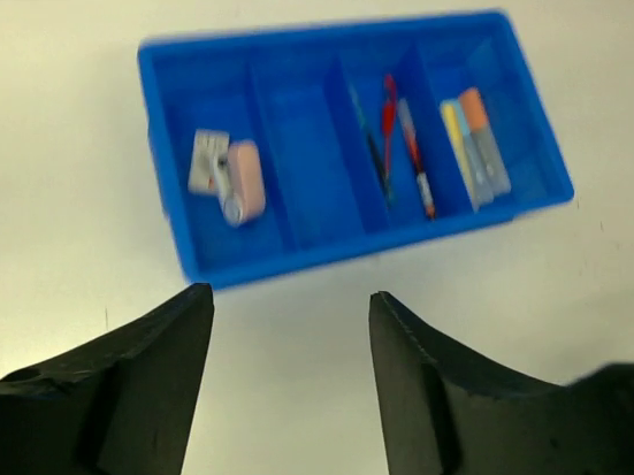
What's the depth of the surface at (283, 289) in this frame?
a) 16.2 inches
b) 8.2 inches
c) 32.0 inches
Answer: a)
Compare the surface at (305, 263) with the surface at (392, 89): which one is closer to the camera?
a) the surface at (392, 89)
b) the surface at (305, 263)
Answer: b)
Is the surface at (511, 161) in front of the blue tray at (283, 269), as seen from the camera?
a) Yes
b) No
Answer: b)
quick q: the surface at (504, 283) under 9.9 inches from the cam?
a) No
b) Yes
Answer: a)
